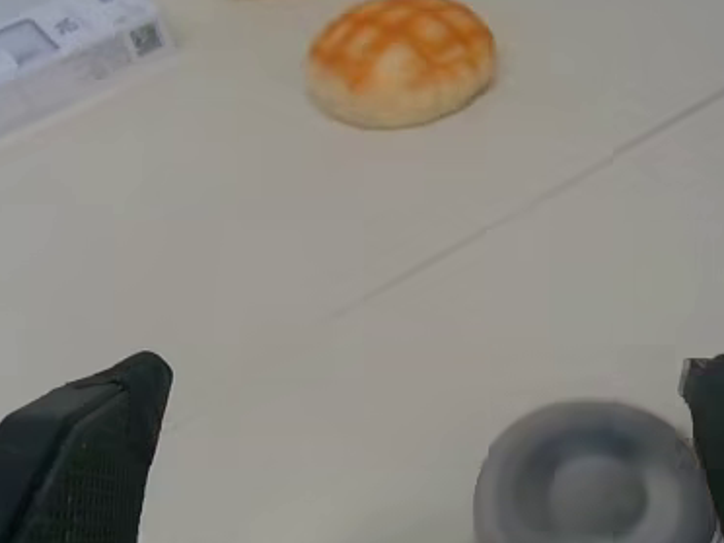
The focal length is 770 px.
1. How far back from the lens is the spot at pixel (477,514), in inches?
About 6.0 inches.
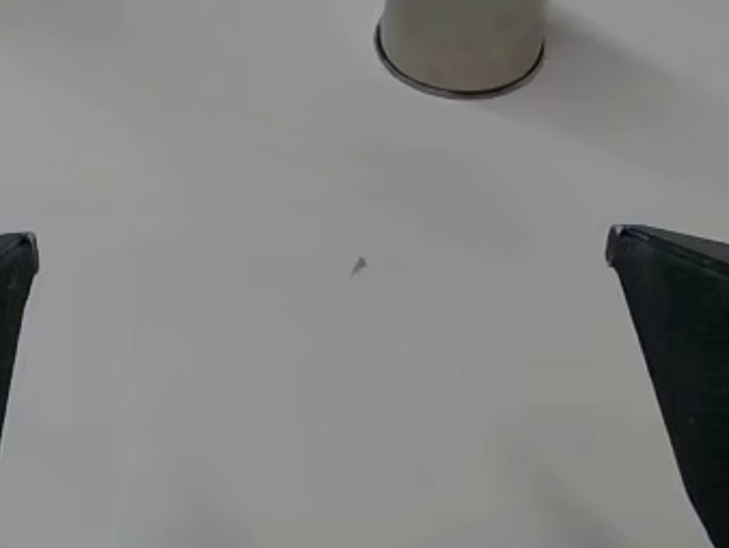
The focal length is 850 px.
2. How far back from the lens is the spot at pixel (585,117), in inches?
About 11.2 inches.
